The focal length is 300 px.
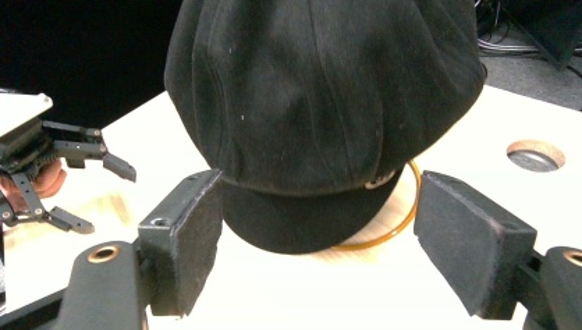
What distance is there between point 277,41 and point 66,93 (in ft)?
3.79

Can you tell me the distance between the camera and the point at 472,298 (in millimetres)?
74

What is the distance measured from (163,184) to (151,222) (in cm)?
37.5

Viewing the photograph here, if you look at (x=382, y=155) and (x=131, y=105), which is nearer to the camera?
(x=382, y=155)

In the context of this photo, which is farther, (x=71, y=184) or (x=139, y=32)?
(x=139, y=32)

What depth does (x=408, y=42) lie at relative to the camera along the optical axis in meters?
0.14

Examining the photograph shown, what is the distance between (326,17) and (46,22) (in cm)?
112.1

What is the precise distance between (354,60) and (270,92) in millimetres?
45

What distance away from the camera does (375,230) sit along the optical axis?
11.66 inches

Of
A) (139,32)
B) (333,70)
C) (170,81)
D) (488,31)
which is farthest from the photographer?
(488,31)

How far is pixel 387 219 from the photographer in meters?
0.30

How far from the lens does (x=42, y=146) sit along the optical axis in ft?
1.01

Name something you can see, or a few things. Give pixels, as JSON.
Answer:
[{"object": "thin yellow ring", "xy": [383, 231]}]

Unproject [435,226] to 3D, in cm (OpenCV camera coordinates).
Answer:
(4.3, 1.8, 9.0)

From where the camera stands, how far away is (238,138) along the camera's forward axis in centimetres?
17.1

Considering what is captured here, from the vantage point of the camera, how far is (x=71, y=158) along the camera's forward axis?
0.33 metres

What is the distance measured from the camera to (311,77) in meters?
0.15

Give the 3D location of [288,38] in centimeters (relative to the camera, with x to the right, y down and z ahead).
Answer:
(-0.1, -6.1, 14.6)
